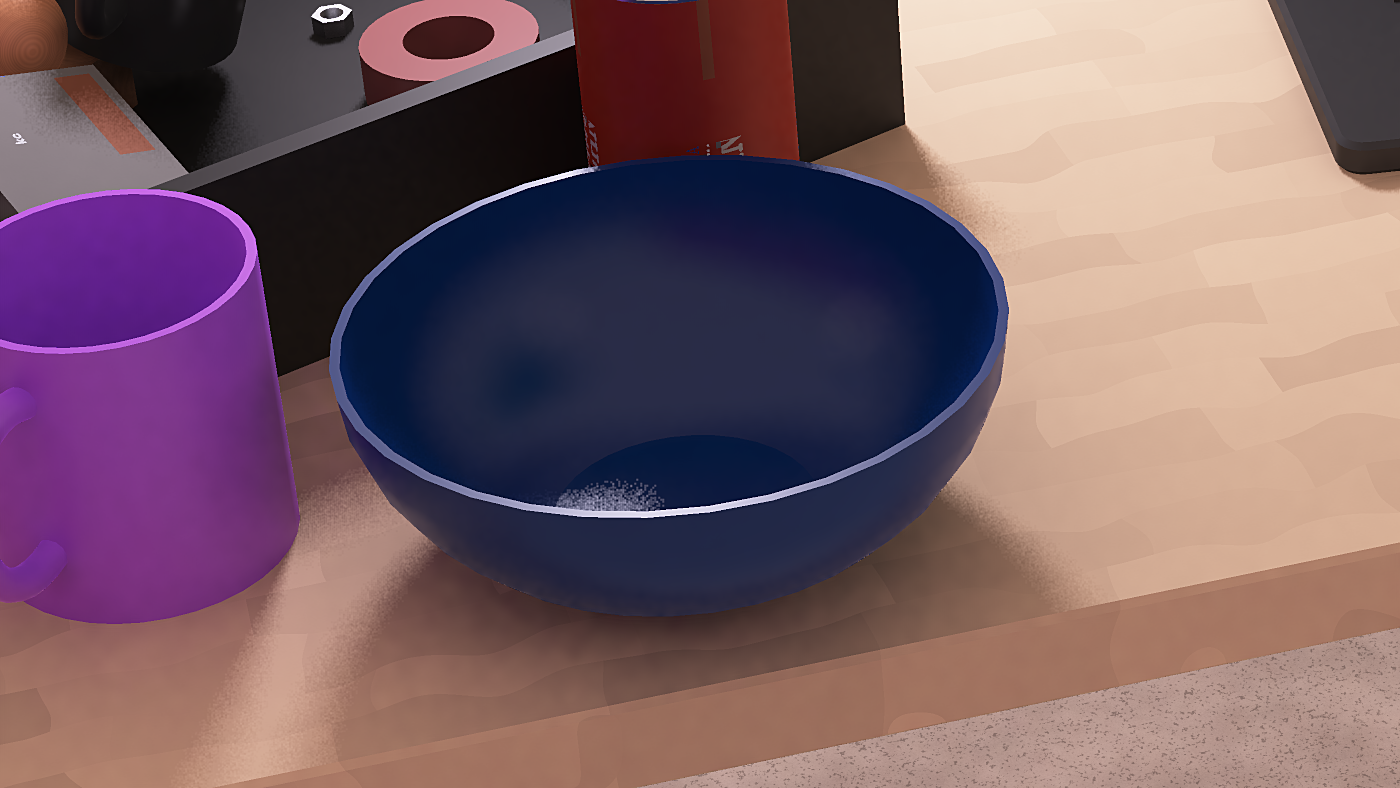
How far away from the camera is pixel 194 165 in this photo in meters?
1.41

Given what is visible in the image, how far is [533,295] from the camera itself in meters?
1.26

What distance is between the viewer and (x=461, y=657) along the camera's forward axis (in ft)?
3.83

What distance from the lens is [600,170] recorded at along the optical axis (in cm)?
125.6

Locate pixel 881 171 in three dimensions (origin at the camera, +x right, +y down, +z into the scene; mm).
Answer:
(60, -74, 1378)

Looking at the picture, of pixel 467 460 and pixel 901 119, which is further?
pixel 901 119

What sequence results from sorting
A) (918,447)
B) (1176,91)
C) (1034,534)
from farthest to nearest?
1. (1176,91)
2. (1034,534)
3. (918,447)

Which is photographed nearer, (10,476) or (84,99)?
(10,476)

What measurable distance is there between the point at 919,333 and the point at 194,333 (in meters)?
0.22

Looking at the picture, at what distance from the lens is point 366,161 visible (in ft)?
4.21

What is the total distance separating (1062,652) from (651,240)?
19.4 centimetres

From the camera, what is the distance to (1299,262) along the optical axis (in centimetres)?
130.8

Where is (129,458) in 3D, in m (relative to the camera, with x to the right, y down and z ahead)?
(-0.160, 0.018, 1.164)

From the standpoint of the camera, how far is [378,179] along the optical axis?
1.29m

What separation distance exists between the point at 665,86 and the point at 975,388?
17.0 centimetres

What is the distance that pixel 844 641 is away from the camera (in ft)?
3.80

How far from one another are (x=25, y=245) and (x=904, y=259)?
0.850ft

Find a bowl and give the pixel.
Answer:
(673, 378)
